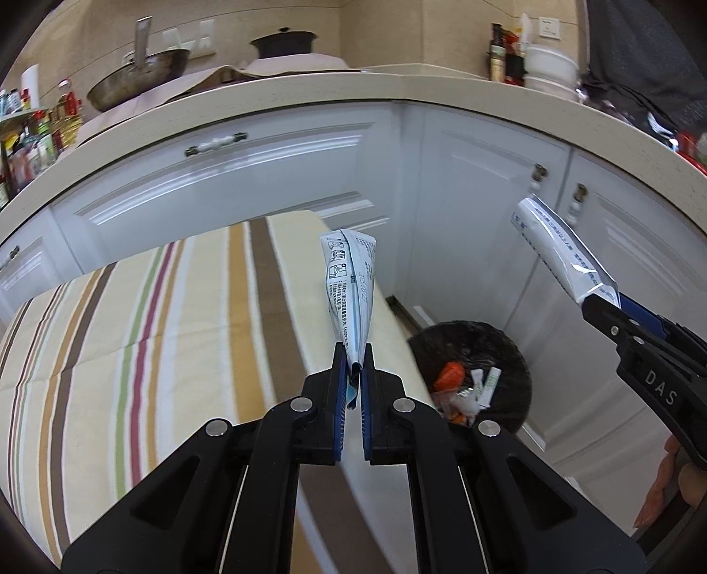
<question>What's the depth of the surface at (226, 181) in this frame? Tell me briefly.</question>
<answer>Around 0.456m.</answer>
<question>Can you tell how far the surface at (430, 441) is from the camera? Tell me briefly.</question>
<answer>About 0.061m from the camera.</answer>
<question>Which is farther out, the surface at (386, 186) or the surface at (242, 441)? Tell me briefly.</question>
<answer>Looks like the surface at (386, 186).</answer>
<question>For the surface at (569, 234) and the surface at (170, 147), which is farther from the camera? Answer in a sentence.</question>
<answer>The surface at (170, 147) is the more distant one.</answer>
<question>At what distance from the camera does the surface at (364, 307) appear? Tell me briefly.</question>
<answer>Looks like 0.132m.</answer>
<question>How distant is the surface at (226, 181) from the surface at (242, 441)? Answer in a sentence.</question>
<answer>It comes to 0.509m.</answer>
